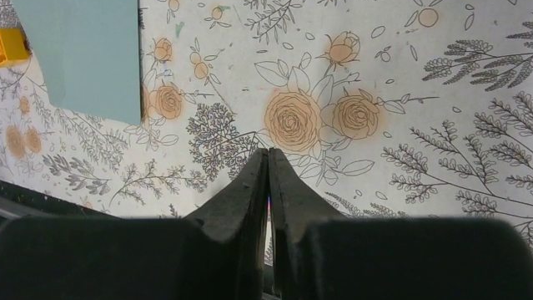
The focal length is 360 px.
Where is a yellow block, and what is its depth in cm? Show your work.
Pixel: (7, 52)
Edge pixels: (0, 28), (12, 65)
Size in the image = √((12 − 0)² + (65 − 28)²) = 39 px
Physical size ≈ 3.5 cm
Depth = focal length × physical size / size in the image = 360 × 3.5 / 39 = 32.3 cm
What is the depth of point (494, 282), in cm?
3.0
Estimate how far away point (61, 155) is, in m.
0.37
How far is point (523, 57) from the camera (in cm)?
16.5
